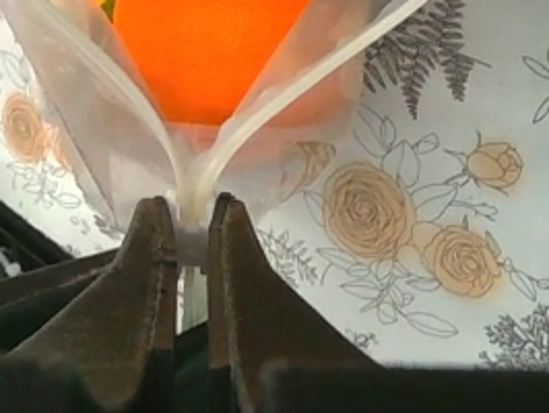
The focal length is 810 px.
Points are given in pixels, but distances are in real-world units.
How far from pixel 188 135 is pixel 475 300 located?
184 millimetres

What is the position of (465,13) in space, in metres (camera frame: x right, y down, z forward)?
(0.064, -0.065, 0.274)

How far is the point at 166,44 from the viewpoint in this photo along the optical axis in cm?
21.5

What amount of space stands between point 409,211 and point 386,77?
51 mm

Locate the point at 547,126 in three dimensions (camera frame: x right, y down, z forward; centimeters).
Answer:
(8.8, -2.6, 27.0)

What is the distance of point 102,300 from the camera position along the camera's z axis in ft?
0.317

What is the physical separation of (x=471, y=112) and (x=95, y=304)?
213 millimetres

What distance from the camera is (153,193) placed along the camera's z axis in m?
0.152

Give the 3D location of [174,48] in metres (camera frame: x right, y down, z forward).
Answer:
(-0.027, -0.042, 0.214)

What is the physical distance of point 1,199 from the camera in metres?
0.472

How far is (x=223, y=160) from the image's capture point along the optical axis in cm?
14.3

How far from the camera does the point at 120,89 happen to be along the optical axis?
0.146m

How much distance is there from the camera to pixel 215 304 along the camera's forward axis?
9.8 cm

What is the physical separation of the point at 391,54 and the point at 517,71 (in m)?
0.046

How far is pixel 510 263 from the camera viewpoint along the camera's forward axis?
29.3 cm

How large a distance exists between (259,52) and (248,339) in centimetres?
13.3

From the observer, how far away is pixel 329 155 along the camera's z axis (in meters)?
0.325
